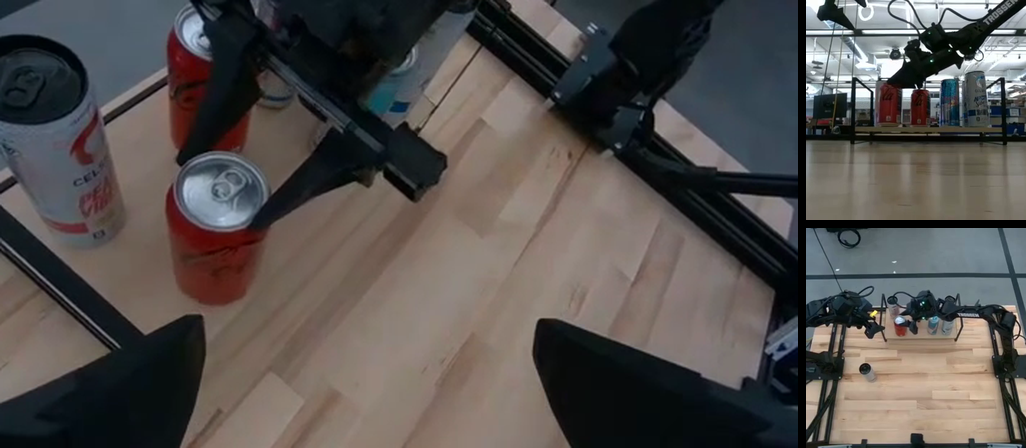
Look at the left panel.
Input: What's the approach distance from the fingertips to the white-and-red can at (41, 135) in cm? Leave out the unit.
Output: 14.5
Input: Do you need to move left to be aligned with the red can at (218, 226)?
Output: Yes
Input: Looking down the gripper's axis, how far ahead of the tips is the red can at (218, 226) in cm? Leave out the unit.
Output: 15.9
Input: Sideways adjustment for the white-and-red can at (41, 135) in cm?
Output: left 16.3
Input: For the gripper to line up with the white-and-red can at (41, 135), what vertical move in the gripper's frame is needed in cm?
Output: up 3.6
